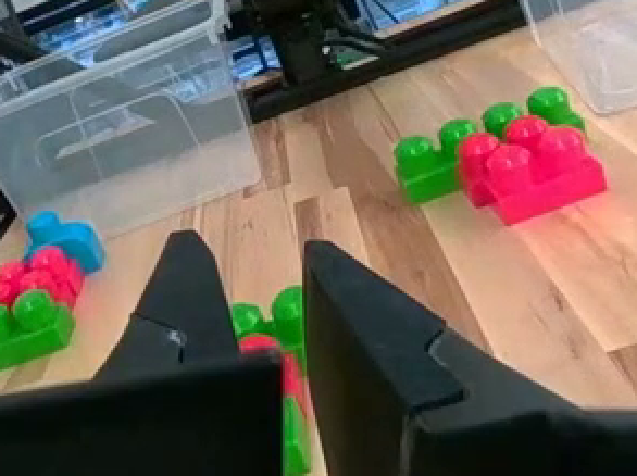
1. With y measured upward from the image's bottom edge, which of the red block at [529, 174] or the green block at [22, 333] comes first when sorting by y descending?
the red block
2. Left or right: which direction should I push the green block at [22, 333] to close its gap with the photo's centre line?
right
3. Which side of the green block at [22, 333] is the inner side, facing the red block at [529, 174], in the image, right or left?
right
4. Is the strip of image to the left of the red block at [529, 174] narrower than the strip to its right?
no
